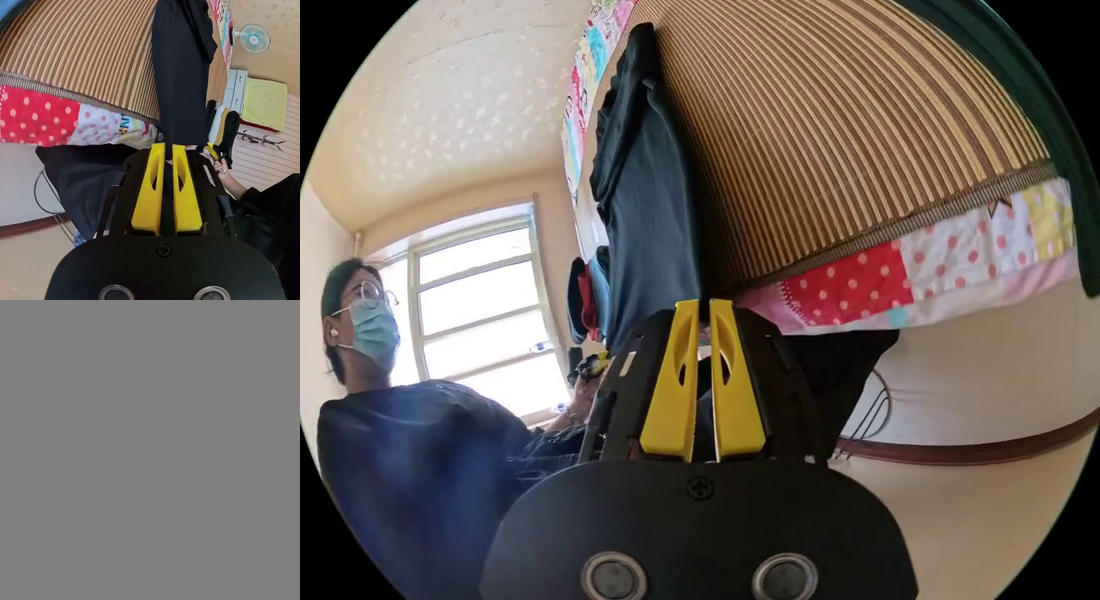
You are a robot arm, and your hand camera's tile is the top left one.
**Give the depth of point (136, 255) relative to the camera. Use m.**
0.05 m

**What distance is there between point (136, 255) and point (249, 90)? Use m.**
2.94 m

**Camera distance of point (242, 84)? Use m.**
1.88 m

